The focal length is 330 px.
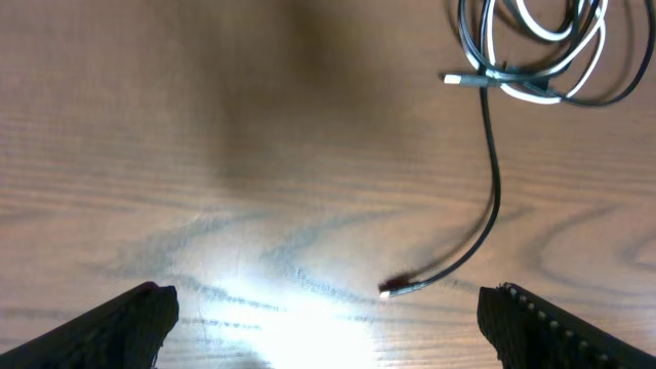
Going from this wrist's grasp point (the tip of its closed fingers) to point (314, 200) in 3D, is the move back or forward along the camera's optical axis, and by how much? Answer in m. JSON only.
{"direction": "forward", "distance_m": 0.153}

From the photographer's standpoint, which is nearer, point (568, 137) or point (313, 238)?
point (313, 238)

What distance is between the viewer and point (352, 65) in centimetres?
25.2

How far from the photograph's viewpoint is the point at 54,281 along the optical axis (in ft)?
0.727

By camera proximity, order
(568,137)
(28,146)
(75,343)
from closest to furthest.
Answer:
(75,343) < (28,146) < (568,137)

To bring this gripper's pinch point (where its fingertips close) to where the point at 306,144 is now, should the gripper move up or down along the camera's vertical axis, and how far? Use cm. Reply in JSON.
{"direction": "up", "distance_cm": 6.4}

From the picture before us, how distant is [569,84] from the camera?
28.2 centimetres

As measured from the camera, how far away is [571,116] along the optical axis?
28.3 centimetres

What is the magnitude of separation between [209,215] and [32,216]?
0.114 metres

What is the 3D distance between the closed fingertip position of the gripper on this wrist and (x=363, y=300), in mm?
172

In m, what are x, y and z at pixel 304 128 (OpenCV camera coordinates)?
(-0.019, -0.042, 0.247)

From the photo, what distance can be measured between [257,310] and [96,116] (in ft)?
0.575

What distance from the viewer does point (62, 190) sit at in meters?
0.222

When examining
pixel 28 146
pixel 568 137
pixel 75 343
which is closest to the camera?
pixel 75 343

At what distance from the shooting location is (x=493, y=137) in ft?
0.891

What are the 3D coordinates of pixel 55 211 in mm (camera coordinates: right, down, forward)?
(-185, 18, 221)

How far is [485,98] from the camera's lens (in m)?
0.268

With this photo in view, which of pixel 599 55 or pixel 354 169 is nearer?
pixel 354 169

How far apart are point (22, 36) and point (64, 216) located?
121 mm

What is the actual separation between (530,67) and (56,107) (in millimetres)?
358

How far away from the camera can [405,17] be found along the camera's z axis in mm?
259

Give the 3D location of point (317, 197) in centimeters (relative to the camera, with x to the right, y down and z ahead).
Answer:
(-1.0, 0.9, 24.9)

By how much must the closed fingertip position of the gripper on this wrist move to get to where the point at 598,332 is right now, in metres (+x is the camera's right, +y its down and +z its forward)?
(0.055, -0.004, -0.029)

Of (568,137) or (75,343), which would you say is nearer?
(75,343)

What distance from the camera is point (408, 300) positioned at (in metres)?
0.262

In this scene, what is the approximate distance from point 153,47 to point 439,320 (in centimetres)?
29.5

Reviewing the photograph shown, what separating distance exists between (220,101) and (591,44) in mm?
315
